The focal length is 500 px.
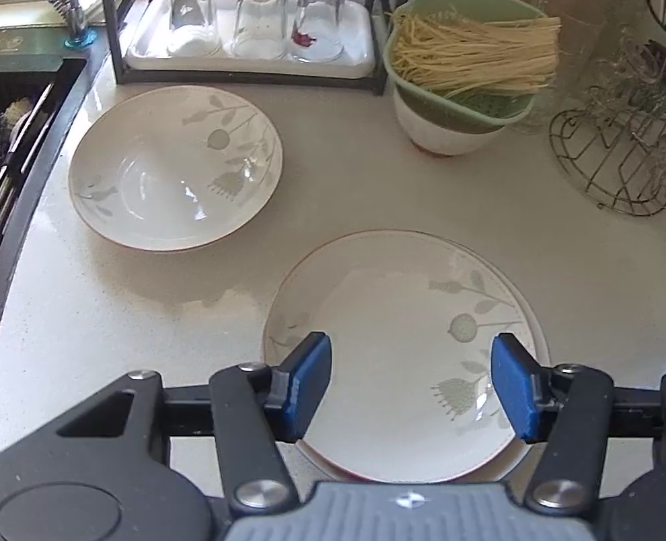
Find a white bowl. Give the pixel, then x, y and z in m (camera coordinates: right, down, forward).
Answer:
(449,142), at (0.099, -0.111, 0.417)

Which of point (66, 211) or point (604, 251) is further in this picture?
point (604, 251)

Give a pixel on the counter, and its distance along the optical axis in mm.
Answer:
(97,315), 348 mm

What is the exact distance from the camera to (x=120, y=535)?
2.10 inches

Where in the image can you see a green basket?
[467,52]

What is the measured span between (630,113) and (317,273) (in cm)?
39.0

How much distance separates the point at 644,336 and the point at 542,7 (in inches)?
14.08

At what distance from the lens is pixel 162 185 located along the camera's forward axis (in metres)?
0.412

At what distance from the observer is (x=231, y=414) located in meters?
0.088

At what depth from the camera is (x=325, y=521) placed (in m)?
0.058

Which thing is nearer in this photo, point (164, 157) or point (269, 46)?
point (164, 157)

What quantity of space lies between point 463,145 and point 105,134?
1.051 feet

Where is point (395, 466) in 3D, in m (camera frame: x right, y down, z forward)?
(0.037, 0.128, 0.309)

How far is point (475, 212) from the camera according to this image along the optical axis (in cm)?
44.1

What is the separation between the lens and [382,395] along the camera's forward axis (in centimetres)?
34.0

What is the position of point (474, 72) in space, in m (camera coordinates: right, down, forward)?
(0.115, -0.165, 0.384)

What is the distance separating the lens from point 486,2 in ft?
1.322

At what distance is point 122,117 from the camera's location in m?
0.414

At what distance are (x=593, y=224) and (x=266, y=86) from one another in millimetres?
364

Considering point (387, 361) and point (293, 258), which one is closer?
point (387, 361)
